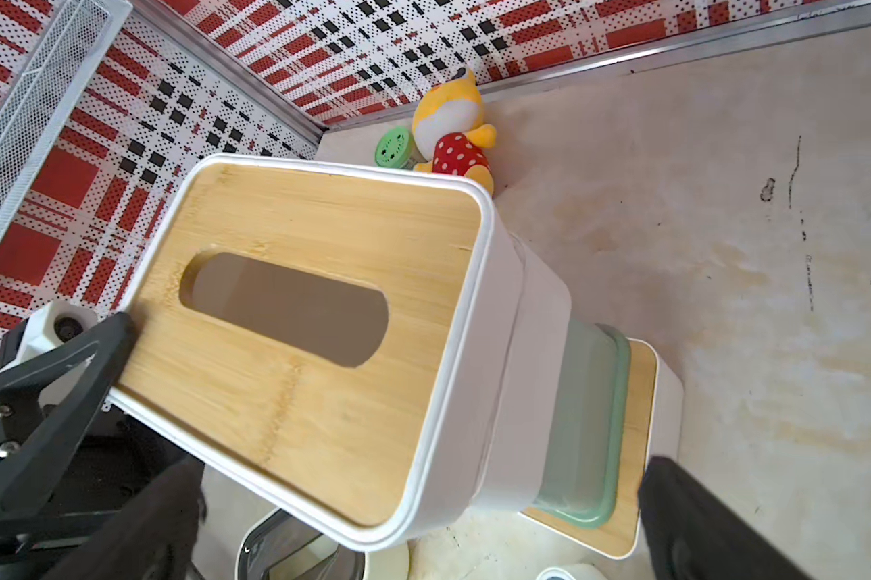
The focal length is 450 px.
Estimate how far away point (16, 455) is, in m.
0.19
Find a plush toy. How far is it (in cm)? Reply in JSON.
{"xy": [448, 127], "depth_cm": 58.6}
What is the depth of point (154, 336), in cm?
21.2
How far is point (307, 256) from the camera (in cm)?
19.5
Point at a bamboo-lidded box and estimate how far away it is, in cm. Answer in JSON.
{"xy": [344, 414], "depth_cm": 16.5}
